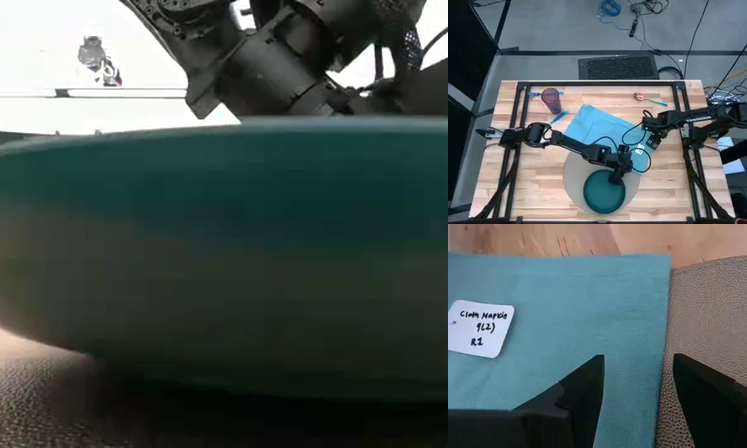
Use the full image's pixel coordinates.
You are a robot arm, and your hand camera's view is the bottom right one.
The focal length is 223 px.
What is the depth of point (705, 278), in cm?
13.1
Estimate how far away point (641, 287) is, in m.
0.137
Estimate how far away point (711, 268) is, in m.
0.133
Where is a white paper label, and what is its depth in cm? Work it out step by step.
Position in the image: (473, 329)
Edge pixels: (467, 353), (477, 303)
Size in the image = √((477 − 467)² + (353 − 303)²) = 51 px
Actual size ≈ 3.6 cm
Depth = focal length × actual size / size in the image = 223 × 3.6 / 51 = 15.7 cm
